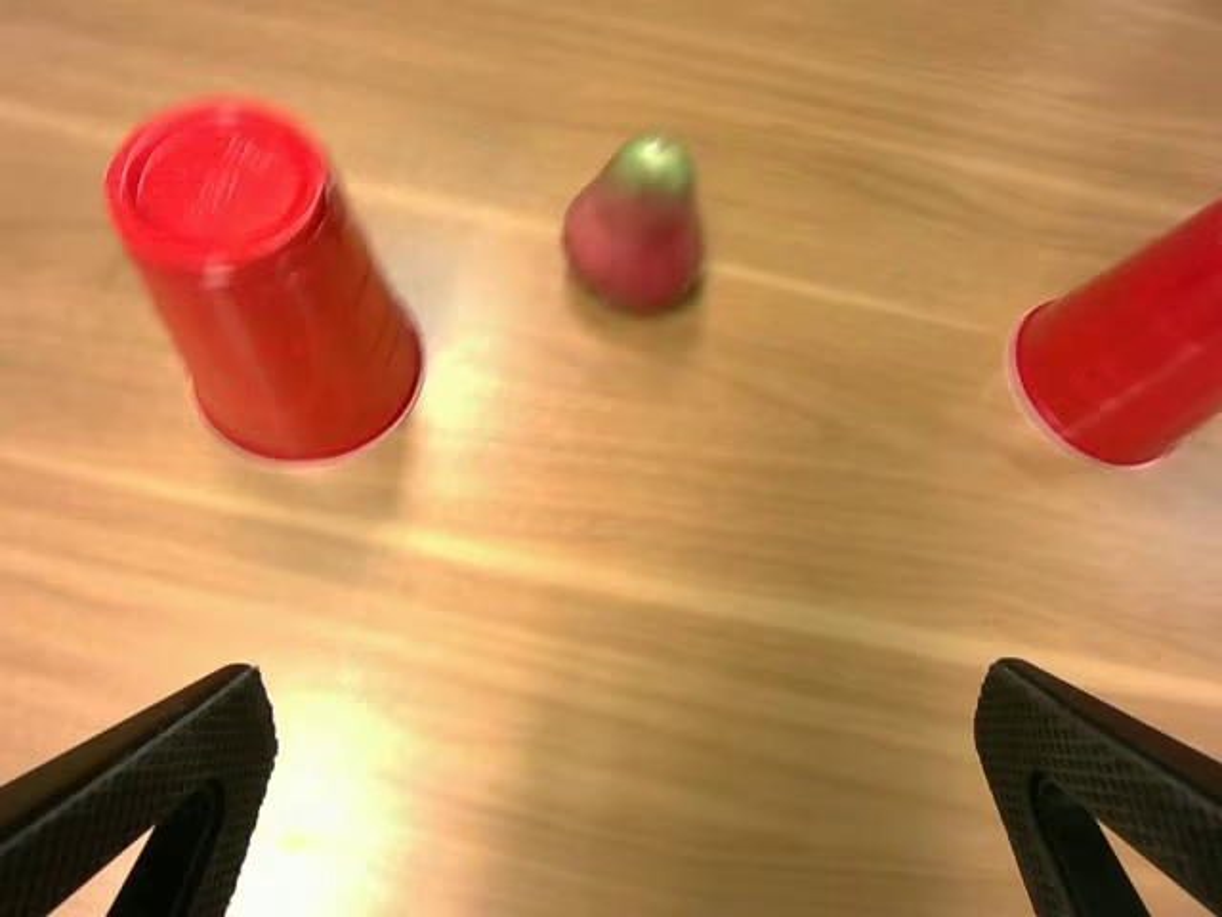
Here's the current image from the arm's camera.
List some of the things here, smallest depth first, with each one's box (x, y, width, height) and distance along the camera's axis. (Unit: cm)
1. red plastic cup: [107, 99, 317, 361], 23.9 cm
2. red green toy fruit: [563, 134, 140, 179], 30.3 cm
3. red plastic cup: [1010, 203, 212, 263], 31.8 cm

